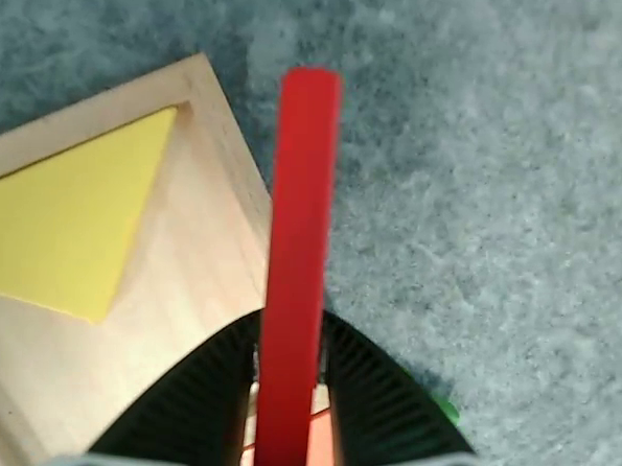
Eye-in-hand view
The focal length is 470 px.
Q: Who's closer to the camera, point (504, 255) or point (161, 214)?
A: point (161, 214)
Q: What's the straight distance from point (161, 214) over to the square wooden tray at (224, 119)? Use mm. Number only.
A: 36
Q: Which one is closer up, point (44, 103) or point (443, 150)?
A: point (44, 103)
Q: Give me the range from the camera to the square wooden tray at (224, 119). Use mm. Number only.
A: 139
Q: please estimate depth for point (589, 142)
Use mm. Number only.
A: 168
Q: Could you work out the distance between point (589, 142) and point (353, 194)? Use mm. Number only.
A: 88
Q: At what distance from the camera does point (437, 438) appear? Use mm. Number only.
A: 82
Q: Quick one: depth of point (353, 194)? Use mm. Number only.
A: 158
